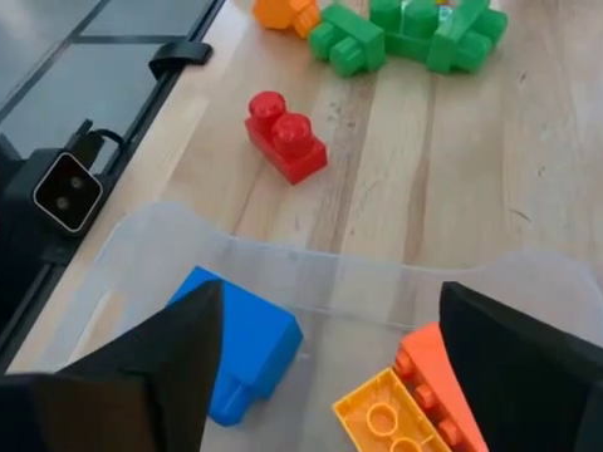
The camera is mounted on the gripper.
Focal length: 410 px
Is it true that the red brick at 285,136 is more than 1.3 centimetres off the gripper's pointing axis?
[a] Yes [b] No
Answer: a
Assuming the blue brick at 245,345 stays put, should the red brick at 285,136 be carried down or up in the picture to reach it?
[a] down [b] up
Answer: a
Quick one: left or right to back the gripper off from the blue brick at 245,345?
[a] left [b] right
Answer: b
